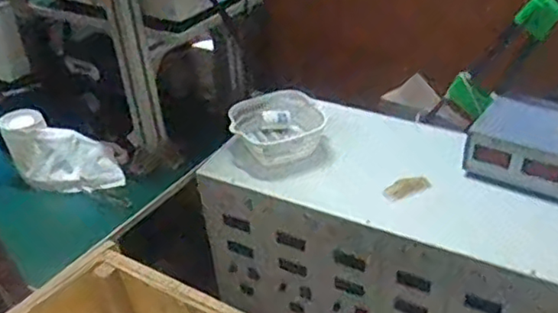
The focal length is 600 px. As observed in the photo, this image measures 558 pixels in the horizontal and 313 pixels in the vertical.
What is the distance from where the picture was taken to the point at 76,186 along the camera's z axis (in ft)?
3.795

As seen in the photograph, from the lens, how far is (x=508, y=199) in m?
1.013

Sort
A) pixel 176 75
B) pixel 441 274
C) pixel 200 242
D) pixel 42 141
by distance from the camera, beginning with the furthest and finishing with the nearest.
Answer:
pixel 176 75, pixel 200 242, pixel 42 141, pixel 441 274

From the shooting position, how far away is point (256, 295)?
126.3 centimetres

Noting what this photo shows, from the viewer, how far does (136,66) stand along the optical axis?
3.676 ft

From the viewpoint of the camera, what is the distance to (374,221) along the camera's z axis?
1.023m

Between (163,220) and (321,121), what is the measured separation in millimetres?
383

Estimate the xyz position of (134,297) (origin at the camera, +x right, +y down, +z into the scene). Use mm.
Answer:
(-185, 182, 770)

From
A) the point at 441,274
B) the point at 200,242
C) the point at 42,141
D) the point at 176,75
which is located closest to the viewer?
the point at 441,274

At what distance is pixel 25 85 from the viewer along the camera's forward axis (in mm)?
1254

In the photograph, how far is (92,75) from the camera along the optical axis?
1.218m

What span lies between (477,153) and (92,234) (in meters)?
0.753

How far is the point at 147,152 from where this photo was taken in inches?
47.91

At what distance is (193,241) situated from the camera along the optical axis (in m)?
1.259

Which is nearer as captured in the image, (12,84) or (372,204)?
(372,204)

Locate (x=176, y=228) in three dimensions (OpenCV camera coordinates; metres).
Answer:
(-0.213, 0.151, 1.249)

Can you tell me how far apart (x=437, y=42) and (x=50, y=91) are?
80.7 centimetres

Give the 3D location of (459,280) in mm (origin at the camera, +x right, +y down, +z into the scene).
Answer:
(304, 208, 977)

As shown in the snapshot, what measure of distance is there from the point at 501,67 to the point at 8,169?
3.255 feet

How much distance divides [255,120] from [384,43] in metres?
0.331

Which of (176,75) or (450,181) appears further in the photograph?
(176,75)

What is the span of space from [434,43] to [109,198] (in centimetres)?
71.7
